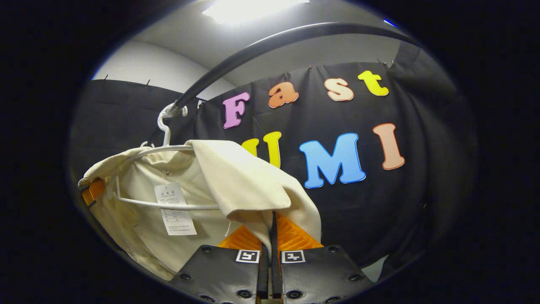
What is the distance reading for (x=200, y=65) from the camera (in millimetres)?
1699

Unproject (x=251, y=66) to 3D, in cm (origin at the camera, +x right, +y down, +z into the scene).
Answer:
(-36.3, -182.6, 195.3)

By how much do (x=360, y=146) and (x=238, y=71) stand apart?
2.51 meters

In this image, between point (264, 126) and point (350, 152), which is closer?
point (350, 152)

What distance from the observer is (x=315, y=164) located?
0.71 metres

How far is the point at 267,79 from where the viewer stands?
0.96m

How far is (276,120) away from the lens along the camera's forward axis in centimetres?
85.0

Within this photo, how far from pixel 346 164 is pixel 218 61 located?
254.8 cm

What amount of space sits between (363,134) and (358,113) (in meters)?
0.14

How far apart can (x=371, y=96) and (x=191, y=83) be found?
2.35 metres

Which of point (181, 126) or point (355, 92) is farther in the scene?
point (181, 126)

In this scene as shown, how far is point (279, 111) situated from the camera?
85.2cm

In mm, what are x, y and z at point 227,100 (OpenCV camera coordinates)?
(-390, -542, 1059)

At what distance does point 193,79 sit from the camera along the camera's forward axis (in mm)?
1631

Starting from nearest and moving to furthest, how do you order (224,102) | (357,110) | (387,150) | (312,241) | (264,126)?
1. (312,241)
2. (387,150)
3. (357,110)
4. (264,126)
5. (224,102)

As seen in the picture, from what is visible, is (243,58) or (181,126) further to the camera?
(181,126)

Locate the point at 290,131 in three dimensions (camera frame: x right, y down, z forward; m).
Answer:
(0.111, -0.159, 0.799)

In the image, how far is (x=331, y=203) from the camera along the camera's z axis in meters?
0.65

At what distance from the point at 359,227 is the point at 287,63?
2.69 metres

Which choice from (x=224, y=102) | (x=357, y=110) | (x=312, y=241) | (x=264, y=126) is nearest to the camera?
(x=312, y=241)

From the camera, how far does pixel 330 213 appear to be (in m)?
0.64

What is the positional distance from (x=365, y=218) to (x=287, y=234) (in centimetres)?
76.8

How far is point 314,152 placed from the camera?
722 millimetres
